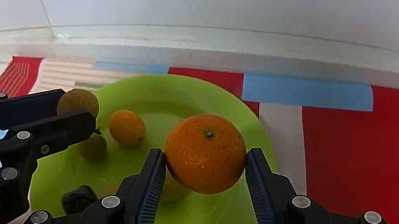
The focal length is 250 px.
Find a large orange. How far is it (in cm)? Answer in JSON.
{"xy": [205, 159], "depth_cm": 10.8}
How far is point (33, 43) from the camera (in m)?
0.310
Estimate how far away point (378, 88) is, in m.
0.246
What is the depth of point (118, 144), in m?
0.221
